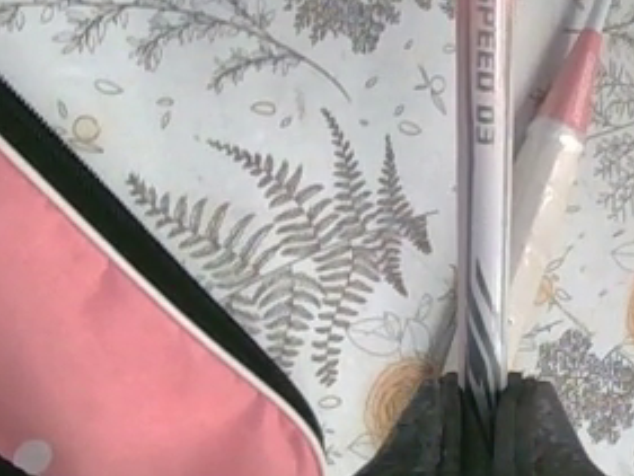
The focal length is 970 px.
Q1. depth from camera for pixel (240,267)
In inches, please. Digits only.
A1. 13.3

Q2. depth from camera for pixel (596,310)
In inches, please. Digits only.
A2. 16.9

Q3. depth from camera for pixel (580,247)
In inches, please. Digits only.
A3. 16.5

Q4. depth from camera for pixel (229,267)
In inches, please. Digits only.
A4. 13.3

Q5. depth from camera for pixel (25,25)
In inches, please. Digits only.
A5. 11.7

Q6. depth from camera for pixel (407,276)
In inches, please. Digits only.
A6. 14.7

